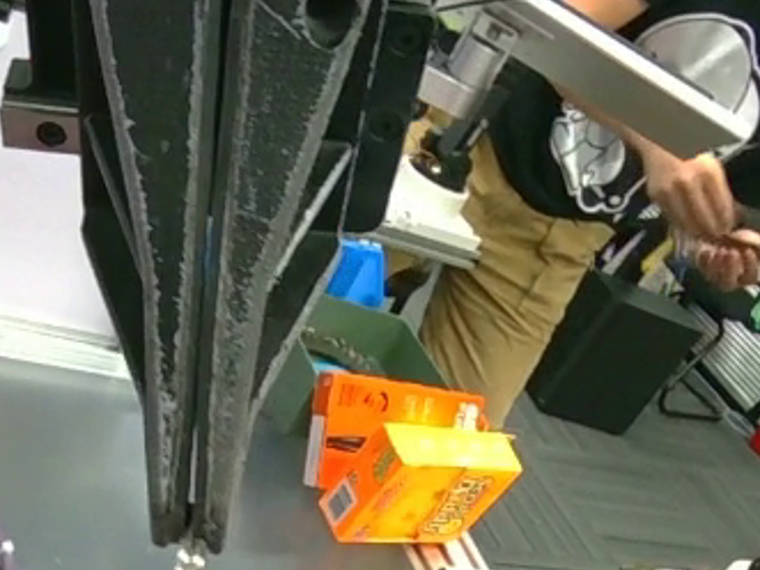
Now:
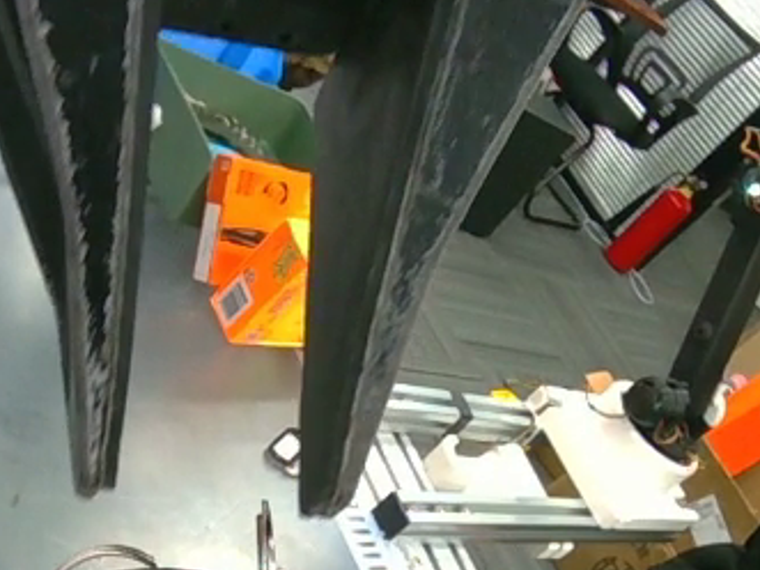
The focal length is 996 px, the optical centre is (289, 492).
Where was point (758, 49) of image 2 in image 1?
out of view
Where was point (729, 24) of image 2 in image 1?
out of view
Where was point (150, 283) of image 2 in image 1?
[263, 490]
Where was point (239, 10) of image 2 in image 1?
moved
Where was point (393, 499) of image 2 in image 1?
out of view
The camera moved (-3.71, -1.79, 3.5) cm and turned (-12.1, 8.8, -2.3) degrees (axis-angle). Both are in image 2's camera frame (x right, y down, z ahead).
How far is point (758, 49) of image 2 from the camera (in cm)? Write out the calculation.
In image 1: out of view, so can't triangulate
Depth ≈ 365.0 cm
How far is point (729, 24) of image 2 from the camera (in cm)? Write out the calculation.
In image 1: out of view, so can't triangulate
Depth ≈ 366.0 cm
